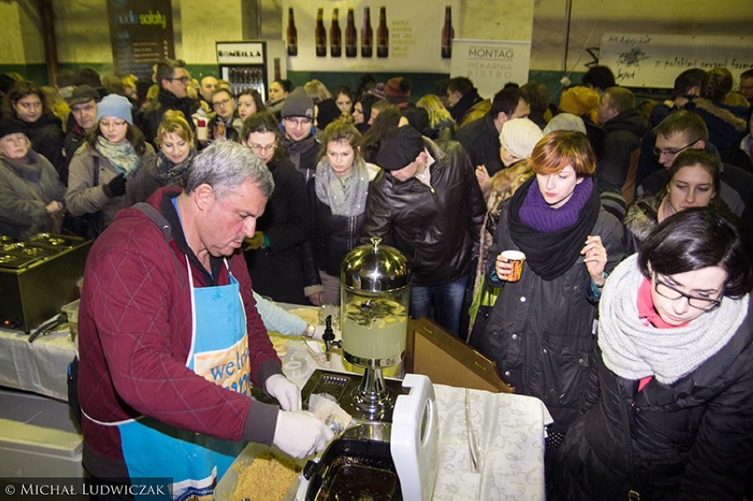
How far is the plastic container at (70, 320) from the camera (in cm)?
234.0
